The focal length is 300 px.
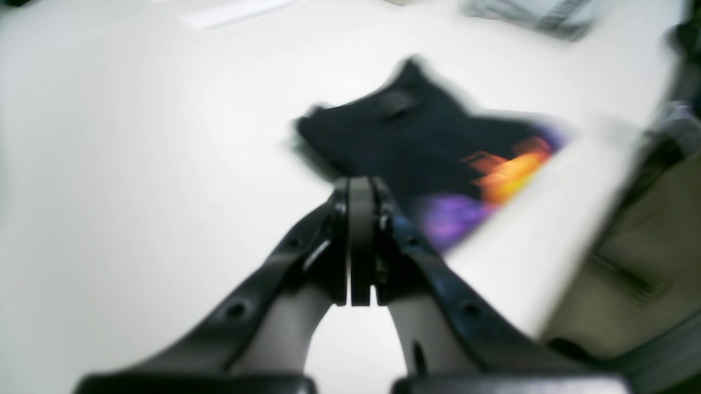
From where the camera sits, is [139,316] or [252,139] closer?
[139,316]

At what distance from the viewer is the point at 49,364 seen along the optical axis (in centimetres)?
19.3

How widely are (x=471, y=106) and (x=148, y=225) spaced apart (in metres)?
0.382

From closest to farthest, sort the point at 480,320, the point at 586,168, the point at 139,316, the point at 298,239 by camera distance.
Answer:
1. the point at 480,320
2. the point at 298,239
3. the point at 139,316
4. the point at 586,168

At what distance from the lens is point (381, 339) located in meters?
0.218

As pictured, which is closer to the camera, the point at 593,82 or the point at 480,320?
the point at 480,320

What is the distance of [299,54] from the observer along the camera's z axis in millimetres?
453

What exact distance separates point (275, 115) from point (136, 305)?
0.240m

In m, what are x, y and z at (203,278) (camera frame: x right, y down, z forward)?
(-0.121, 0.062, 0.235)

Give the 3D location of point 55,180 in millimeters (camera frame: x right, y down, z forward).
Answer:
(-302, -19, 293)

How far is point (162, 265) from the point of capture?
241 millimetres

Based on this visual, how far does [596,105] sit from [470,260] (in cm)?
30.0

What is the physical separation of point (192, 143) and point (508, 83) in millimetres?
414

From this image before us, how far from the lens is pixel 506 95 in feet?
1.302

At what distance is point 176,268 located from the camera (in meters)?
0.240

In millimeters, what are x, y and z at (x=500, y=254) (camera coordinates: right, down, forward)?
(128, 48, 263)

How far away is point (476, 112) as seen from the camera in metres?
0.372

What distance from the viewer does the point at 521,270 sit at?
255 mm

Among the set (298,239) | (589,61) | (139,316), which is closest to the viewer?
(298,239)

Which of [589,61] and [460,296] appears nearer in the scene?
[460,296]

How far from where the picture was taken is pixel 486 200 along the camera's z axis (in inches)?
11.08

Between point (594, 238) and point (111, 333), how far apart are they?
0.399 metres

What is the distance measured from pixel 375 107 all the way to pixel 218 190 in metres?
0.206
